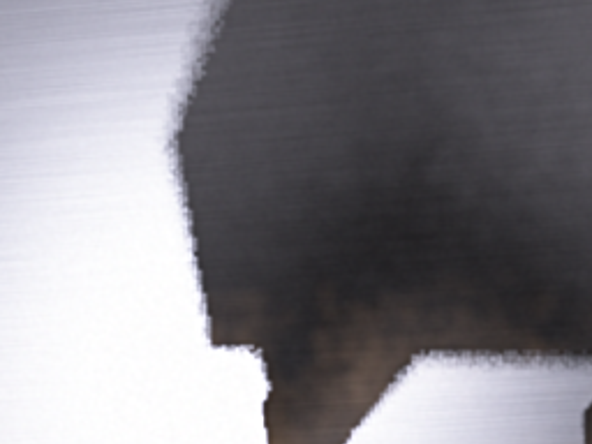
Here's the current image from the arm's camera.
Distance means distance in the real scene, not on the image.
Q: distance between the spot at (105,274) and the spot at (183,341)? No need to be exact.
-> 18 millimeters.
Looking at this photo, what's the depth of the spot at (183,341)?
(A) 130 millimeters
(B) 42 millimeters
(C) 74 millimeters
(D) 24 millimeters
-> A
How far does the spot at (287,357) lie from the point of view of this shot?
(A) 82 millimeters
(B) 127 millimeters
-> B
